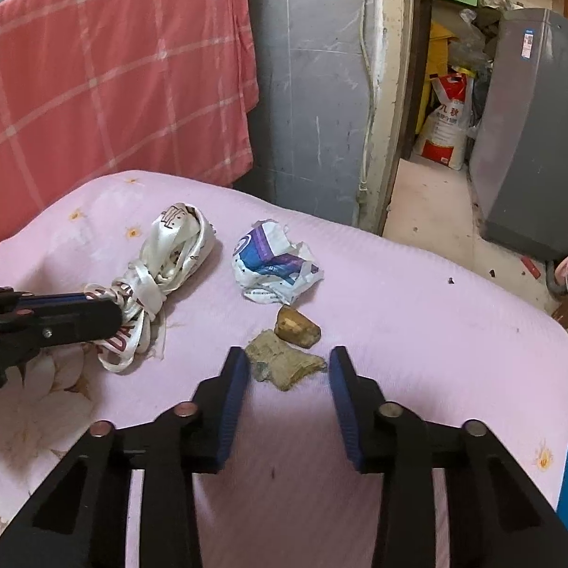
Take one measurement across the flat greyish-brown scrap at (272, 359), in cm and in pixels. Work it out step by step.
Physical size ≈ 2.9 cm
Edges: (246, 346), (306, 377)
Size in pixels = sqrt((306 - 246)^2 + (377 - 346)^2) = 68 px
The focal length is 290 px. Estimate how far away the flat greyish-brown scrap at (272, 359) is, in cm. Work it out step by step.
Depth = focal length * physical size / size in pixels = 290 * 2.9 / 68 = 12.4 cm
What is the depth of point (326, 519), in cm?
7.4
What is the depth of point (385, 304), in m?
0.134
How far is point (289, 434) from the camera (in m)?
0.097
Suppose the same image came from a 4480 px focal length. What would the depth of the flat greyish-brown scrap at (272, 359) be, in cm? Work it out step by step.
Depth = focal length * physical size / size in pixels = 4480 * 2.9 / 68 = 191.1 cm
